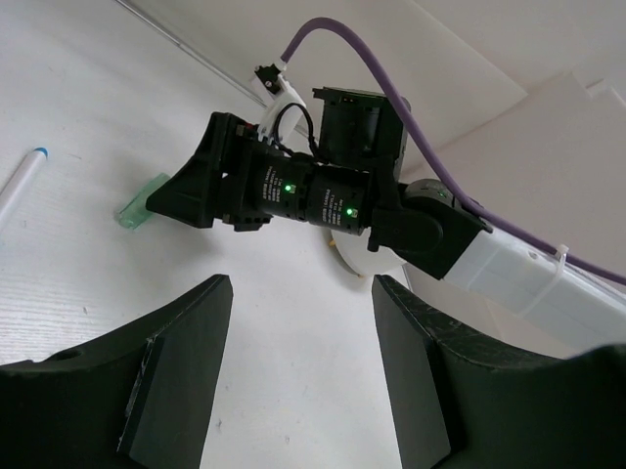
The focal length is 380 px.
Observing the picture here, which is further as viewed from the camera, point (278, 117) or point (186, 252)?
point (186, 252)

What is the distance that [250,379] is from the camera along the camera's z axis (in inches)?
15.61

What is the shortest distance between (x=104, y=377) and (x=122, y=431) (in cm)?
1.3

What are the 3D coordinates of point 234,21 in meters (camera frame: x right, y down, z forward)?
(-0.127, -0.341, 0.592)

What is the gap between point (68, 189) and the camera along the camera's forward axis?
0.329 m

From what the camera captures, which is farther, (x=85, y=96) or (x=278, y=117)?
(x=85, y=96)

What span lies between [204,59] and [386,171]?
1.524 feet

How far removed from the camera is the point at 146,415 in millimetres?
75

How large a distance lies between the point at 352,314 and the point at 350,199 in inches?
14.07

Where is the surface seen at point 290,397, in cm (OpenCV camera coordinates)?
(-2.9, 17.7, 43.0)

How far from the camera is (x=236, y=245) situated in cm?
47.0

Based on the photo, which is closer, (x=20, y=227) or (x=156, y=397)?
(x=156, y=397)

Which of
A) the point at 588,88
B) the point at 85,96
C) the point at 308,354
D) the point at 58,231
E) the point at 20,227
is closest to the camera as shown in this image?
the point at 20,227

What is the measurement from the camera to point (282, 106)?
1.113 feet

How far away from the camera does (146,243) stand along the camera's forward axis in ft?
1.205

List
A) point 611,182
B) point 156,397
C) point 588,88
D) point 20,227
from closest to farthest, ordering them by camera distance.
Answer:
point 156,397, point 20,227, point 611,182, point 588,88

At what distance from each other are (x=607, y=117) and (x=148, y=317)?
932mm

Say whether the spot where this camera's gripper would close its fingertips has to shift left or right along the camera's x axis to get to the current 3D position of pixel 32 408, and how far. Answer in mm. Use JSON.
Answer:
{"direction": "left", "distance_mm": 31}

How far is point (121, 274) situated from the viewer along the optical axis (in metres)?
0.334

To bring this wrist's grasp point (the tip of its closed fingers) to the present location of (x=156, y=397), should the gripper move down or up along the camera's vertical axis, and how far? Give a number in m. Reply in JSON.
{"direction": "down", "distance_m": 0.017}

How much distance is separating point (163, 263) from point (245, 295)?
10.6 cm

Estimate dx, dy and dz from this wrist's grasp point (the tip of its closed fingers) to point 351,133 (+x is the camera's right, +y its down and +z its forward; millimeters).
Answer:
(33, -96, 137)

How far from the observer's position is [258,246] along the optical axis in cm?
50.4

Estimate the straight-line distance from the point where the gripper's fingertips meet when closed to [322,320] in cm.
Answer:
40.6

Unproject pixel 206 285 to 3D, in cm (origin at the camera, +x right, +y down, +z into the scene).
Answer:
(-3.6, 1.5, 12.8)

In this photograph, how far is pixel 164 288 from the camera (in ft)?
1.191

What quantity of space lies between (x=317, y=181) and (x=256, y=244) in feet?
0.706
